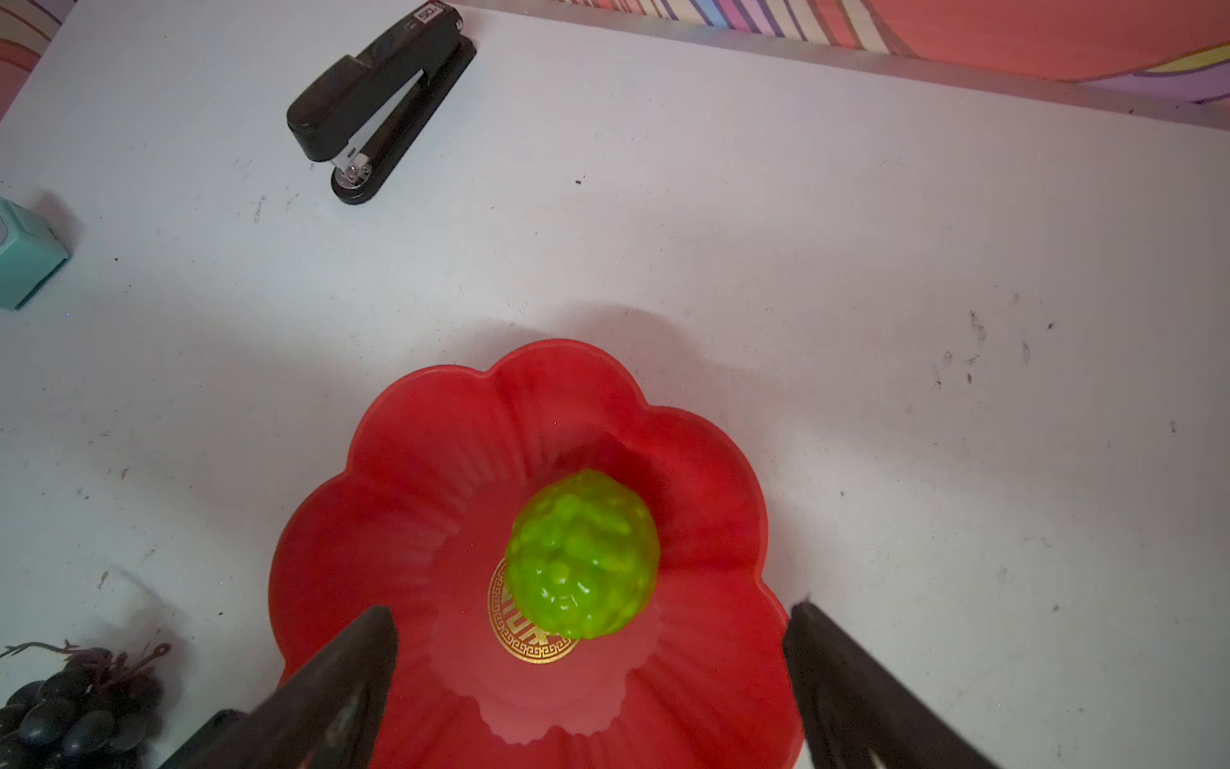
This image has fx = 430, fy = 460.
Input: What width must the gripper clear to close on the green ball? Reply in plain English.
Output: Somewhere near 0.070 metres.
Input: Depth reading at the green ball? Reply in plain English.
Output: Estimated at 0.184 metres.
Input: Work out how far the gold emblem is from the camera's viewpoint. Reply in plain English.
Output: Around 0.241 metres.
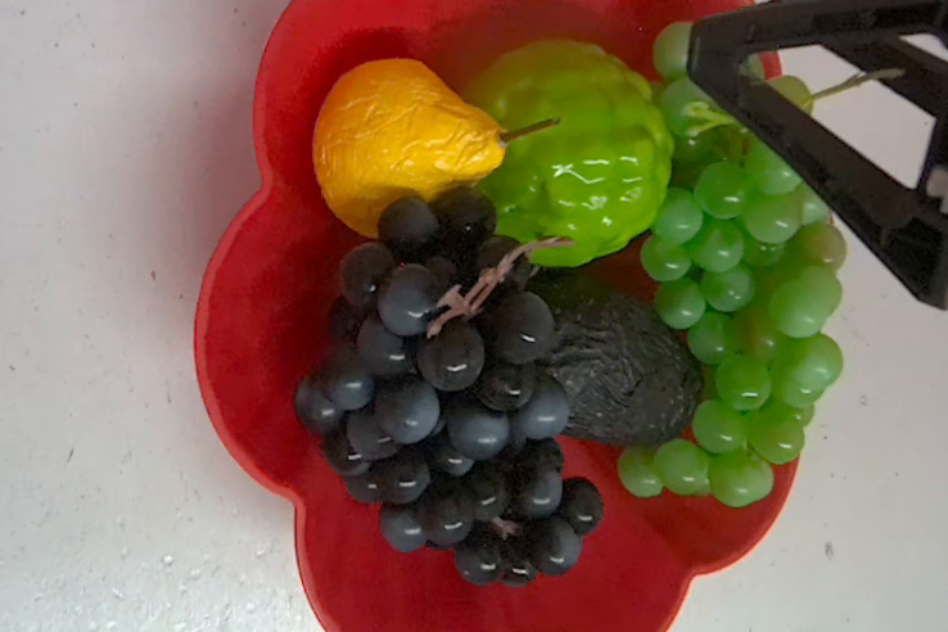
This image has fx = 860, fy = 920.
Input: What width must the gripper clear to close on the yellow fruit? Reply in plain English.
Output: Somewhere near 0.049 metres.
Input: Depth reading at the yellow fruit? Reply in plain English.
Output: Estimated at 0.255 metres.
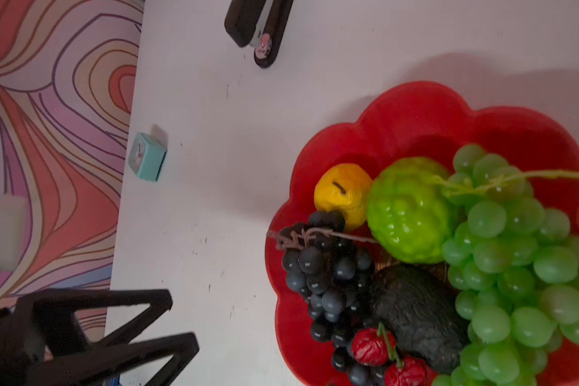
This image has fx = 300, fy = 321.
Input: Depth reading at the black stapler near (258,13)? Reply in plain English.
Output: Estimated at 0.336 metres.
